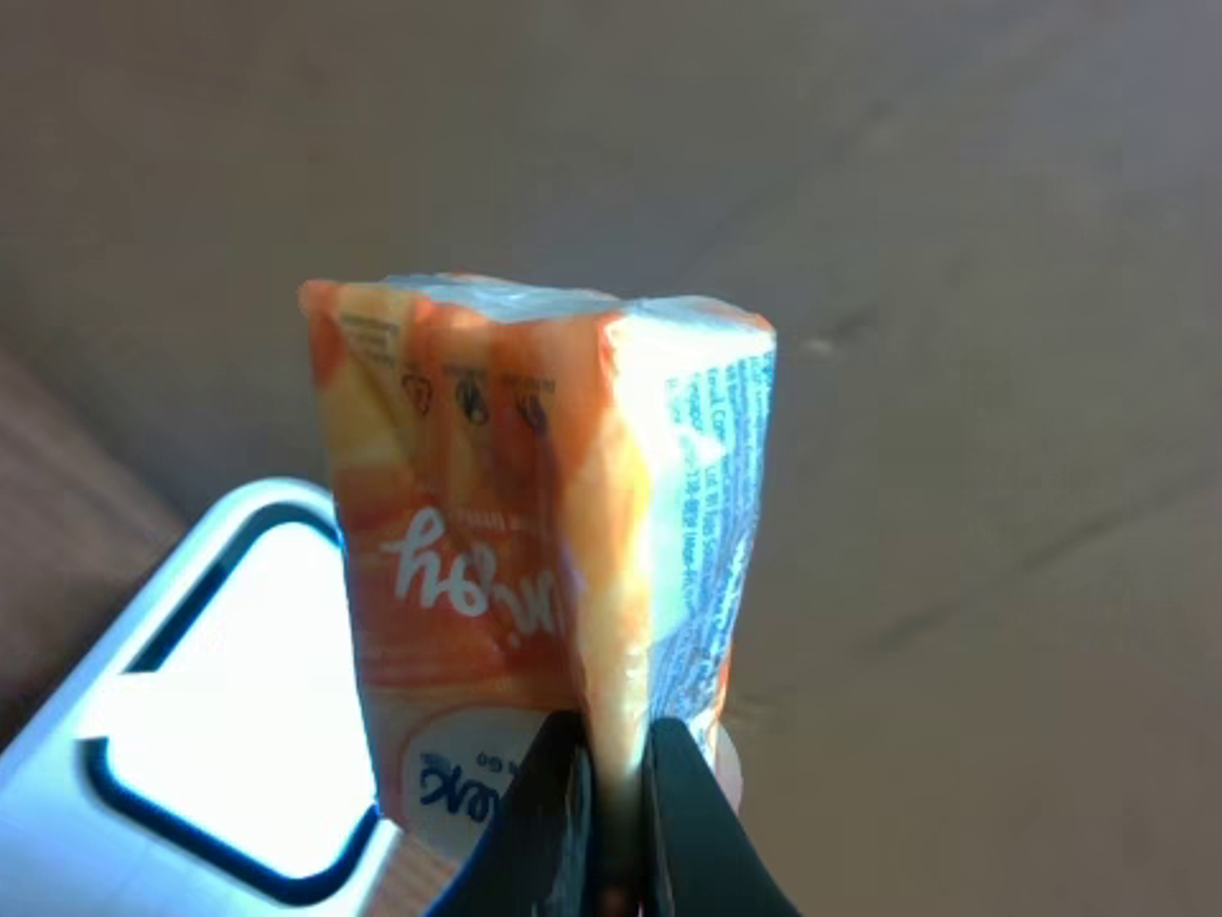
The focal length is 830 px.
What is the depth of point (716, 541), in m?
0.095
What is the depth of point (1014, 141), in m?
0.210
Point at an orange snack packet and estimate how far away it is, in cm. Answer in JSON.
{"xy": [546, 416], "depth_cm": 8.0}
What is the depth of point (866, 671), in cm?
28.2
